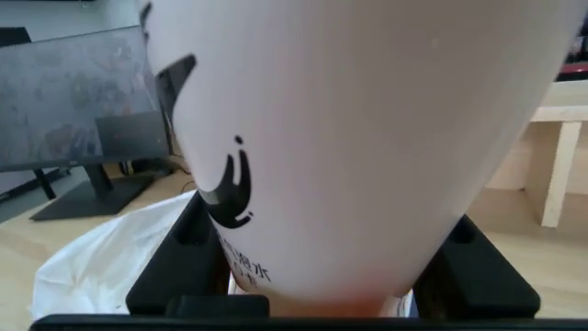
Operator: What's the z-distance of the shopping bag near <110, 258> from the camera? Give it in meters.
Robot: Roughly 0.452 meters from the viewpoint.
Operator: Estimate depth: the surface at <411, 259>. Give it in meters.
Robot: Close to 0.070 meters.
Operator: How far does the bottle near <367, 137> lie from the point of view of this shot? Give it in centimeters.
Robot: 4.8 centimeters or so.
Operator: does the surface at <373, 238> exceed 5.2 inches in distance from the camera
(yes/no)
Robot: No
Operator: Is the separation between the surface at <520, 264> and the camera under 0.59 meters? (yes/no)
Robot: Yes
